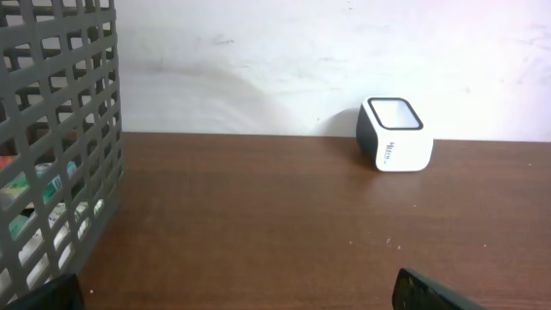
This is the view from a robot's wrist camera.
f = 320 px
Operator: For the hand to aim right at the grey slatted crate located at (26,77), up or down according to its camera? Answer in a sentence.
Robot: Seen from the hand camera, aiming at the grey slatted crate calls for a shift up.
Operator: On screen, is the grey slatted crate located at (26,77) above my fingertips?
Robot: Yes.
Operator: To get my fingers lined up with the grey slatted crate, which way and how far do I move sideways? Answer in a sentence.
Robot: Measured sideways from the fingers, the position of the grey slatted crate is 13.5 cm to the left.
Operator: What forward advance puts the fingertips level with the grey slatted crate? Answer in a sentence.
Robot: The axial distance from the jaws to the grey slatted crate is 13.4 cm.
